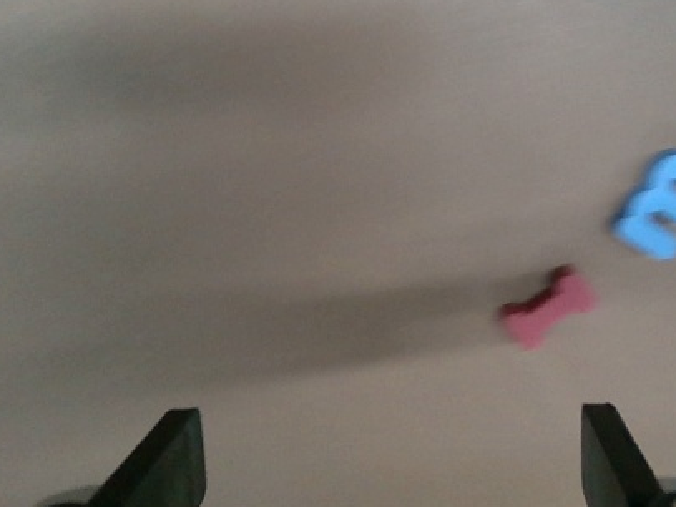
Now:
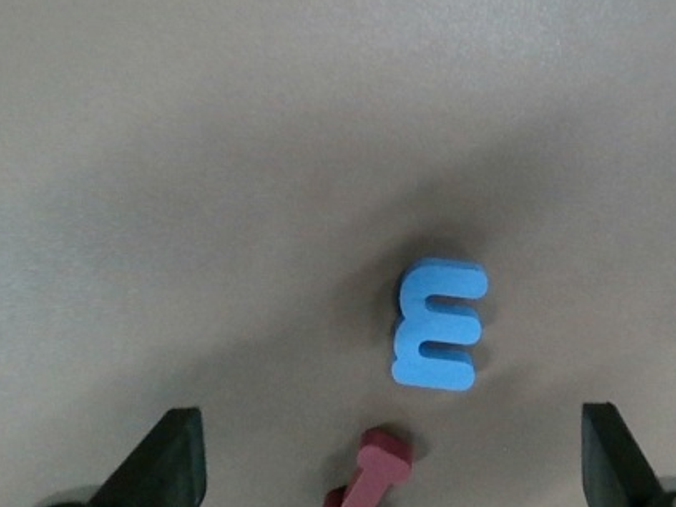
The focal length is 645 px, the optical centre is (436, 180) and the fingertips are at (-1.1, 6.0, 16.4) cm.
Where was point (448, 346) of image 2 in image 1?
[668, 222]
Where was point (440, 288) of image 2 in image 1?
out of view
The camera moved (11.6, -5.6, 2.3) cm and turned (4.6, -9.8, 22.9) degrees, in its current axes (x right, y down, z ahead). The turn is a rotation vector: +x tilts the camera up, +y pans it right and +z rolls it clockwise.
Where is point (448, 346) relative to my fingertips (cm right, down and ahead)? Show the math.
In image 1: (668, 222)
Lens distortion: small
Corrected for the turn = (668, 222) rotated by (-4.6, 9.8, -22.9) degrees = (809, 154)
Disparity in x = 809 - 448 = 361 px
Pixels from centre = 809 - 436 = 373 px
Depth = (focal length × move right - pixels from centre × move ahead) / disparity = (645 × 11.6 - 373 × 2.3) / 361 = (7482 - 857.9) / 361 = 6624.1 / 361 = 18.3 cm
Right of the camera = (x - centre x) × depth / focal length = (448 - 436) × 18.3 / 645 = 0.3 cm
Down from the camera = (y - centre y) × depth / focal length = (346 - 180) × 18.3 / 645 = 4.7 cm
Offset = (right, down, depth) - fingertips = (0.3, 4.7, 18.3) - (-1.1, 6.0, 16.4) = (1.4, -1.3, 1.9) cm
Between the fingers? no
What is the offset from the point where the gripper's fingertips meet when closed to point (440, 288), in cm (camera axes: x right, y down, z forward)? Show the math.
In image 1: out of view, so can't triangulate
Depth ≈ 17.9 cm
Right of the camera = (x - centre x) × depth / focal length = (440 - 436) × 17.9 / 645 = 0.1 cm
Down from the camera = (y - centre y) × depth / focal length = (288 - 180) × 17.9 / 645 = 3.0 cm
Offset = (right, down, depth) - fingertips = (0.1, 3.0, 17.9) - (-1.1, 6.0, 16.4) = (1.2, -3.0, 1.5) cm
Between the fingers? no
